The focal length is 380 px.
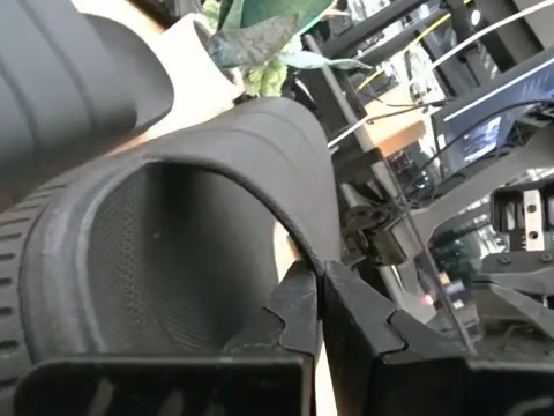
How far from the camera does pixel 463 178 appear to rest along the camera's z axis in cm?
52.6

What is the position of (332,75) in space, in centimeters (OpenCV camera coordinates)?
(15.0, -35.4, 100.7)

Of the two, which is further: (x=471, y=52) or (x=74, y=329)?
(x=471, y=52)

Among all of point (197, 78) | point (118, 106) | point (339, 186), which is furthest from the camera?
point (339, 186)

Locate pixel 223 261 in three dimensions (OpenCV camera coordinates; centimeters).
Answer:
(-2.4, 2.4, 16.6)

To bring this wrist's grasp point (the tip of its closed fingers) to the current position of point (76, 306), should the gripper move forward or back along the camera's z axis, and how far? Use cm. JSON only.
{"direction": "back", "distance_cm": 2.9}

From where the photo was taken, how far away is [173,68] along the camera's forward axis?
390 mm

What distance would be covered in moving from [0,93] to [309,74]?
96.2 centimetres

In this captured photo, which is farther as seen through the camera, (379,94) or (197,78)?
(379,94)

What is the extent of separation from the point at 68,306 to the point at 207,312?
0.246 ft

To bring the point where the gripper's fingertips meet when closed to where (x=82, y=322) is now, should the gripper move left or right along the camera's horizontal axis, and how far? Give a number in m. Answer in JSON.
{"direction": "left", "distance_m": 0.051}

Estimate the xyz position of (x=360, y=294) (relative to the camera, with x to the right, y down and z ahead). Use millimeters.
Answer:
(18, 18, 80)

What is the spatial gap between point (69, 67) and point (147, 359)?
0.134m

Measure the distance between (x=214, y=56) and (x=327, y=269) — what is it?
14.51 inches

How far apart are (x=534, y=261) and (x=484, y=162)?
32.8 centimetres

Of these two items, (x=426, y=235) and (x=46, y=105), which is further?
(x=426, y=235)

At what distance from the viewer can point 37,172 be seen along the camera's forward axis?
0.123m

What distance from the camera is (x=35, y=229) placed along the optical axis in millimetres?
88

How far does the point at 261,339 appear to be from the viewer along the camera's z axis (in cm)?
6.2

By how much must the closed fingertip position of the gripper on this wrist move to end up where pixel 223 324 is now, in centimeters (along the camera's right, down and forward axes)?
(-3.1, 2.8, 4.3)

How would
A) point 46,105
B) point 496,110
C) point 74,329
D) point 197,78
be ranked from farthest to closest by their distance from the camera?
point 496,110 > point 197,78 > point 46,105 > point 74,329

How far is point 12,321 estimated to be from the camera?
74 millimetres

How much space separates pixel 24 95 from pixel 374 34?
1.073 meters

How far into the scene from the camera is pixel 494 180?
0.513 m

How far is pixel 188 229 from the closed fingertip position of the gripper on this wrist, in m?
0.063

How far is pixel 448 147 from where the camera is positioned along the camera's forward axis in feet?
2.707

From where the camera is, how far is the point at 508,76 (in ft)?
2.292
